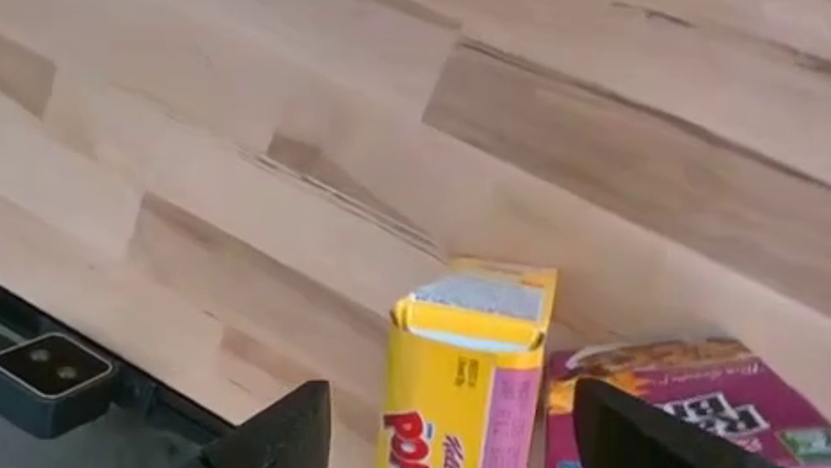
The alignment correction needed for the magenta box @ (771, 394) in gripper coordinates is 9.7 centimeters to the right and 2.8 centimeters down.
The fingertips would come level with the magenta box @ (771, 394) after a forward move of 5.2 centimeters.
